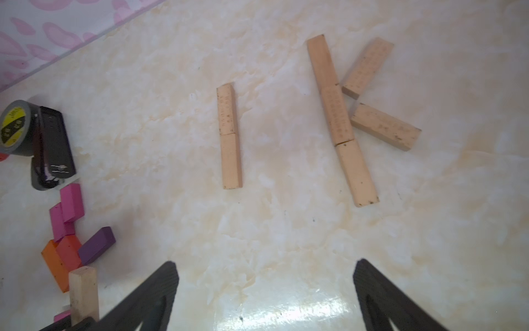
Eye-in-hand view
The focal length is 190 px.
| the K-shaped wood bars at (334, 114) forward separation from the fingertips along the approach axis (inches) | 7.2 |
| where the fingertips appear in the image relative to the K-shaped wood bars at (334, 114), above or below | below |
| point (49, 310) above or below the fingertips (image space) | below |
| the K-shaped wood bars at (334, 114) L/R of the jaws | right |
